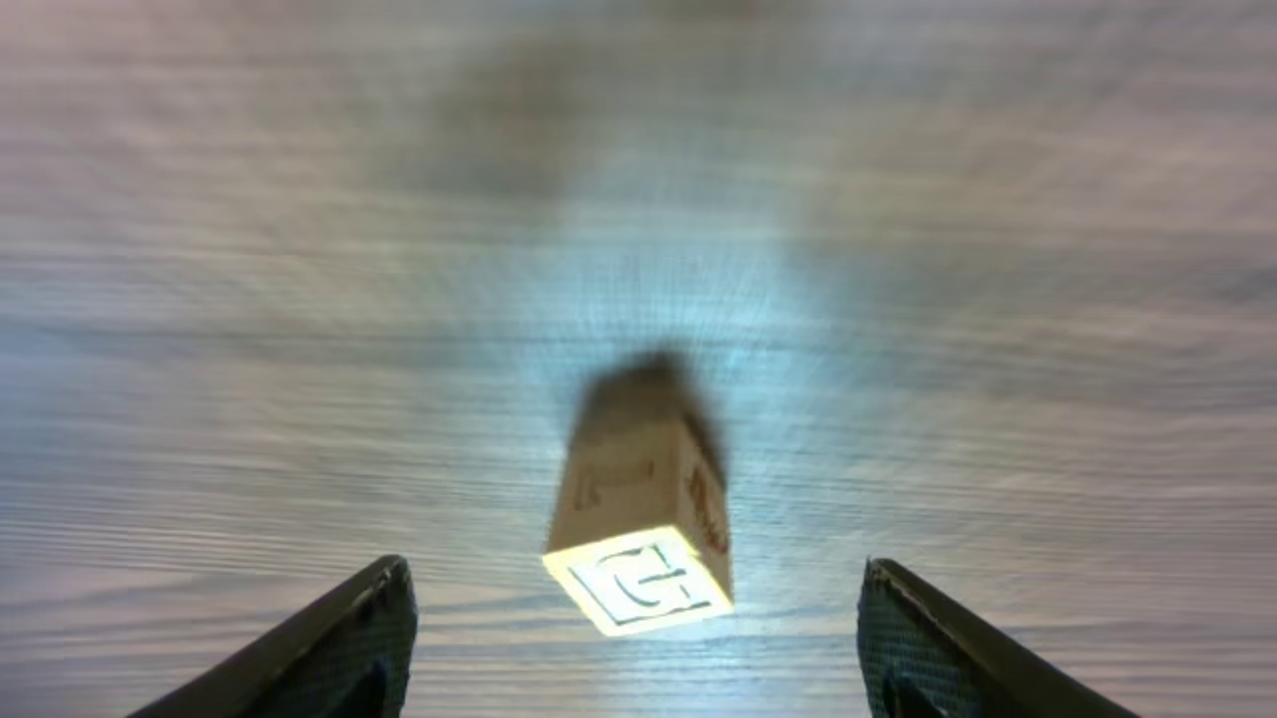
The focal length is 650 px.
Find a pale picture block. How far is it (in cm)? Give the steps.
Location: (635, 559)
Opposite edges: (615, 434), (654, 628)
Span in the image = sqrt((654 - 615)^2 + (628 - 434)^2) = 198 px
Real span ≈ 4.1 cm
Depth = focal length * real span / span in the image = 650 * 4.1 / 198 = 13.5 cm
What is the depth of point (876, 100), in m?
0.101
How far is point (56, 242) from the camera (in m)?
0.129
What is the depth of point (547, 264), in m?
0.123
